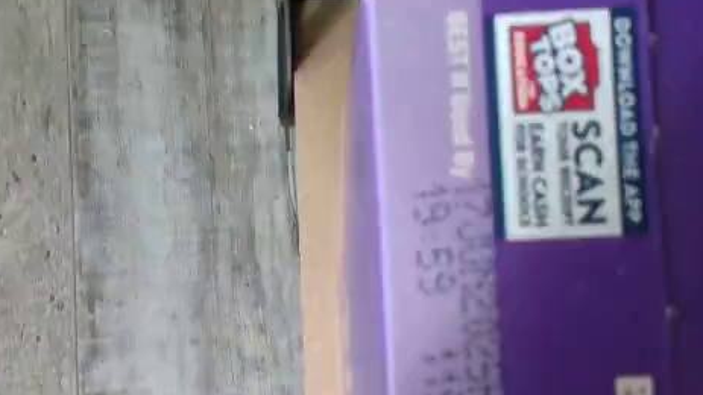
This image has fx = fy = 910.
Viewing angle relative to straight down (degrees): 7 degrees
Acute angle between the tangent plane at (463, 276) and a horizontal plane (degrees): 9 degrees
